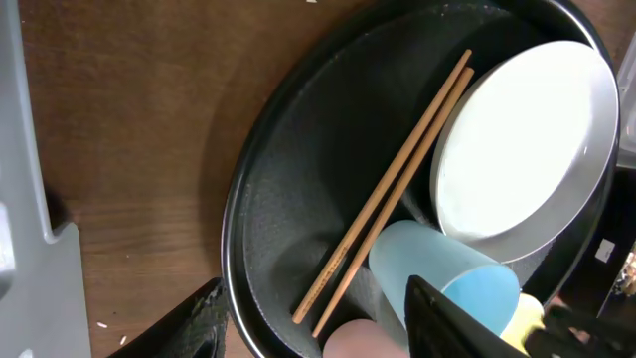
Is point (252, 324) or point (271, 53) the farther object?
point (252, 324)

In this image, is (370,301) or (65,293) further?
(370,301)

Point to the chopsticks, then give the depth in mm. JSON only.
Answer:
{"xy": [402, 183], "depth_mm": 244}

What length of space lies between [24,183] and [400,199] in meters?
0.224

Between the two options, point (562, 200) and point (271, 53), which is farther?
point (562, 200)

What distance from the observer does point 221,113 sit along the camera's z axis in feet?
0.640

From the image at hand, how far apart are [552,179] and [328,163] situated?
9.07 inches

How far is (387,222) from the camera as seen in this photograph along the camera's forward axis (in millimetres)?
258

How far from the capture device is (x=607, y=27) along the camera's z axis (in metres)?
0.272

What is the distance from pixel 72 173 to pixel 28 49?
6.4cm

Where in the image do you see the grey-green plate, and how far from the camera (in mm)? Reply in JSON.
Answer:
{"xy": [517, 149], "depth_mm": 277}

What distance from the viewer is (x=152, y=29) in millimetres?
170

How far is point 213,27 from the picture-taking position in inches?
7.03

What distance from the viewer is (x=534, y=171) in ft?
0.961

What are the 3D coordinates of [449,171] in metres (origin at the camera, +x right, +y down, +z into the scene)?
(0.106, -0.007, 0.260)

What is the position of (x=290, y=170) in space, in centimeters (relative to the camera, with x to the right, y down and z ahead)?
(-1.9, -0.6, 21.6)

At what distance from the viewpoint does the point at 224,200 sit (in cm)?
21.3

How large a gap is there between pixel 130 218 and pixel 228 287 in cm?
7.4

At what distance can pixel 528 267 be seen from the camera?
0.340m
